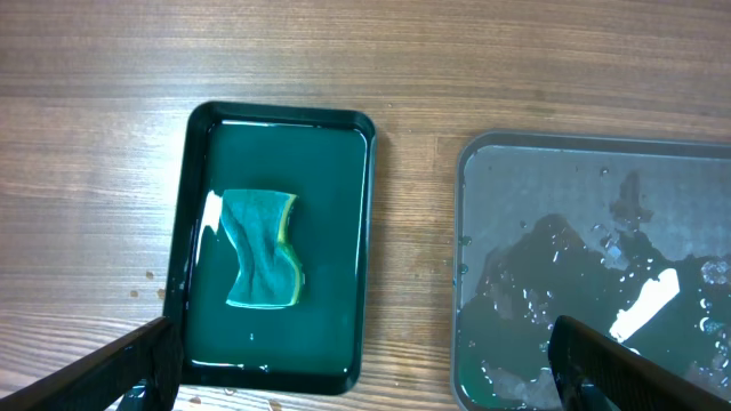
Operator: Looking at the gripper camera image, is the dark tray at pixel [292, 150] wider than 300 millimeters?
Robot: Nope
Operator: Could you work out how the green sponge at pixel [255, 210] must move to reach the dark tray at pixel [292, 150], in terms of the camera's left/right, up/down and forward/back?
Robot: Right by 31 millimeters; up by 65 millimeters; forward by 34 millimeters
